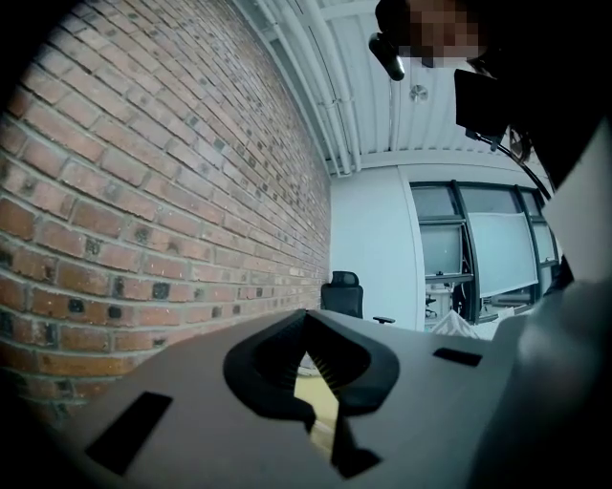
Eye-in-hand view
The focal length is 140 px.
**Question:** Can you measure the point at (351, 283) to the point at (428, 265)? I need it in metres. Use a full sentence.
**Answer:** From the point at (351, 283) to the point at (428, 265) it is 1.255 metres.

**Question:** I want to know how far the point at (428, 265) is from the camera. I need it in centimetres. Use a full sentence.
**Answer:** In this image, the depth of the point at (428, 265) is roughly 166.7 centimetres.

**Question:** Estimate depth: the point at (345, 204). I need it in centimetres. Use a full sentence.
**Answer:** The range from the camera to the point at (345, 204) is 198.2 centimetres.

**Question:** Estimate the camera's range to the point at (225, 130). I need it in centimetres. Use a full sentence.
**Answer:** In this image, the depth of the point at (225, 130) is roughly 40.4 centimetres.

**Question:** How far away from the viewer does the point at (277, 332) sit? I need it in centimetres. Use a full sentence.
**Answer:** The estimated depth of the point at (277, 332) from the camera is 7.3 centimetres.

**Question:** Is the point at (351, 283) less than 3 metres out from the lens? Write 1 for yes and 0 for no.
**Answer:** 1

